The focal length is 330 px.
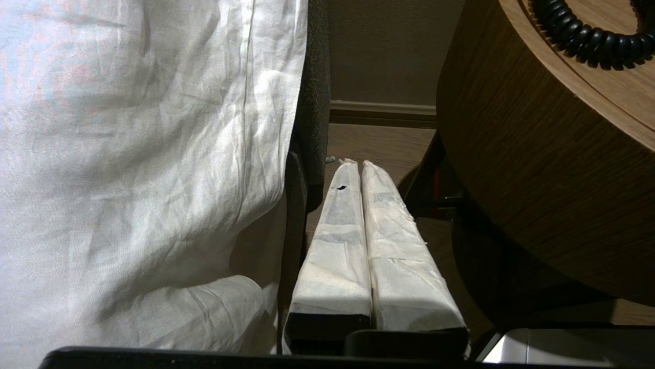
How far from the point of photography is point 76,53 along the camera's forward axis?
0.442ft

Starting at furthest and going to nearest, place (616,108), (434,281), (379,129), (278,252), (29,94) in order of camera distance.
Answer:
(379,129) > (278,252) > (616,108) > (29,94) > (434,281)

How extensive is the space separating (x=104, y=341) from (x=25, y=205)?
6.0 cm

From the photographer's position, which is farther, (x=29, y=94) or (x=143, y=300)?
(x=143, y=300)

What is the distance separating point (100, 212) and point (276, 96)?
0.403 ft

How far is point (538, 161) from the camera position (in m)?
0.24

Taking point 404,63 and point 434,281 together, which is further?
point 404,63

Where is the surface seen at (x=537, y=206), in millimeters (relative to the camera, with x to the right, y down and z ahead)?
(168, 15, 271)

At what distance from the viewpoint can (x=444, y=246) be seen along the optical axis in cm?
77.6

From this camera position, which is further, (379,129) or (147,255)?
(379,129)

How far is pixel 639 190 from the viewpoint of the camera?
0.20 metres

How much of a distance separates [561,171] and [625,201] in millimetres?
39

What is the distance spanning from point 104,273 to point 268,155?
11.4cm

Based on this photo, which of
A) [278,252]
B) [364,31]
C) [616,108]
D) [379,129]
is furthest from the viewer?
[379,129]

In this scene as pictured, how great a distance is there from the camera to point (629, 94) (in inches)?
7.88

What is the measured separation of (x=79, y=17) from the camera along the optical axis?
0.14m

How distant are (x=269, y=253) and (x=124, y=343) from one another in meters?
0.23

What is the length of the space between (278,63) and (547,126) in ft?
0.60

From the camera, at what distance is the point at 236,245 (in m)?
0.28

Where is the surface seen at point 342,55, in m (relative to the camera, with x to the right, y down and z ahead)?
(0.027, -0.287, 0.723)

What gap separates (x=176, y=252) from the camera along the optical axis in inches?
6.38

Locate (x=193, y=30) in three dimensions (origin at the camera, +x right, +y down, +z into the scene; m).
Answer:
(-0.076, -0.087, 0.184)

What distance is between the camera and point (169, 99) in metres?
0.17
